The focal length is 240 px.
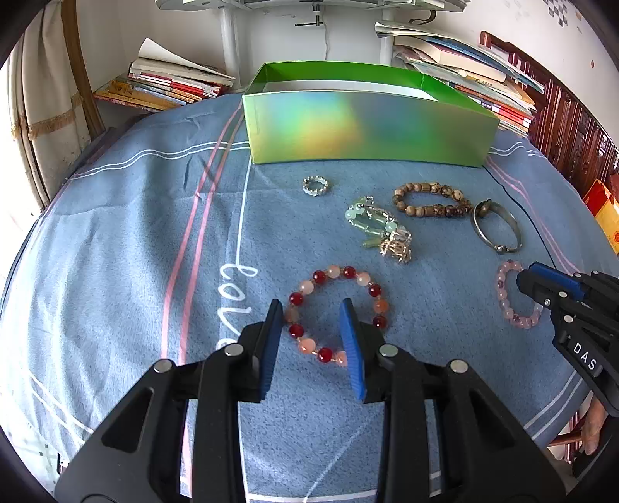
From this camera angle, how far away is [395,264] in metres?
0.150

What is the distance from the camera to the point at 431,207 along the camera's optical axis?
17.4cm

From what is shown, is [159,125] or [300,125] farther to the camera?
[159,125]

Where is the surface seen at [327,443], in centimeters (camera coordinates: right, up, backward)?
(0.9, -9.5, -8.5)

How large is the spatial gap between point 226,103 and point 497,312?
0.466 meters

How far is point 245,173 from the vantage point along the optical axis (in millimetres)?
215

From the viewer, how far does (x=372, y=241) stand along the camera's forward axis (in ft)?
0.521

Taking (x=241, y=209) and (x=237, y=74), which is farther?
(x=237, y=74)

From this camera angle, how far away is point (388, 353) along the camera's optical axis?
74 millimetres

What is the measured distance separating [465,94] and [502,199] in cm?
27.6

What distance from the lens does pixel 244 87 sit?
44.1cm

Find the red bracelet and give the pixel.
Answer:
(337, 313)

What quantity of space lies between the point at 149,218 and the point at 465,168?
34.0 cm

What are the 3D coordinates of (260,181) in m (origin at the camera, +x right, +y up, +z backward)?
(-0.044, 0.058, -0.207)

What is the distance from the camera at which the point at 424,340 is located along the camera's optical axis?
4.59 inches

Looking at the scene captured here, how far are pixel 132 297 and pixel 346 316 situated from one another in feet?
0.478

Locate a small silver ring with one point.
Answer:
(316, 186)

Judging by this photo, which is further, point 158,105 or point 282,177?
point 158,105

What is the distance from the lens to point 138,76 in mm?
284

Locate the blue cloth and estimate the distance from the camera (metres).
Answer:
[135, 232], 0.167 metres
